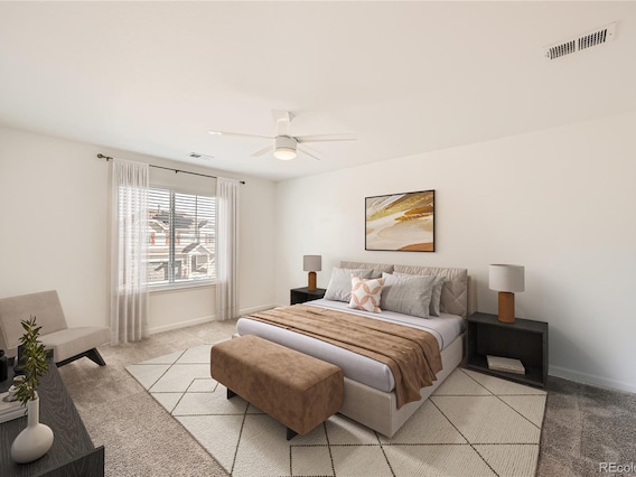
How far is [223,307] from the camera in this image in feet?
16.7

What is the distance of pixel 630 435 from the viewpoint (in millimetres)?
2181

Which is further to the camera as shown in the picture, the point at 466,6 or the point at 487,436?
the point at 487,436

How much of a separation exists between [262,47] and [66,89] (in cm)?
172

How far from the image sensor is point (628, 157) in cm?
282

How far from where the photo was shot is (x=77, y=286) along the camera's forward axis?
12.3 ft

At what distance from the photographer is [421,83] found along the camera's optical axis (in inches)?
90.6

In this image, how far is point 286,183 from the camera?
231 inches

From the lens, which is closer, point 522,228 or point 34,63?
point 34,63

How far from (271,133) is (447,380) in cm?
308

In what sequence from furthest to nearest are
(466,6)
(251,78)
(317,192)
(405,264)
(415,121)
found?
(317,192) > (405,264) > (415,121) > (251,78) > (466,6)

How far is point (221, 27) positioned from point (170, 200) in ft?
11.2

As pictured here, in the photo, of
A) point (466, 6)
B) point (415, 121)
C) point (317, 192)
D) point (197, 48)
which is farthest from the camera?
point (317, 192)

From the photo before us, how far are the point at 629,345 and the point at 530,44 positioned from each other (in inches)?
110

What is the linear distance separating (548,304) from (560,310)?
11 centimetres

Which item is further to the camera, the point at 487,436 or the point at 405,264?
the point at 405,264

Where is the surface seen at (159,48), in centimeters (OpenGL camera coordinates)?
(-99, 118, -189)

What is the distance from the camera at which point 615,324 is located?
2.87m

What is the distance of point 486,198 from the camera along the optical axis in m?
3.61

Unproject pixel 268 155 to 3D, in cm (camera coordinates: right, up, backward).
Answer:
(-68, 114, -416)

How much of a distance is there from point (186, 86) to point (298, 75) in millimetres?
893

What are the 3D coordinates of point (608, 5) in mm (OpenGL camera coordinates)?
(1459, 1173, -1563)

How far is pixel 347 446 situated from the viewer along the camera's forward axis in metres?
2.06
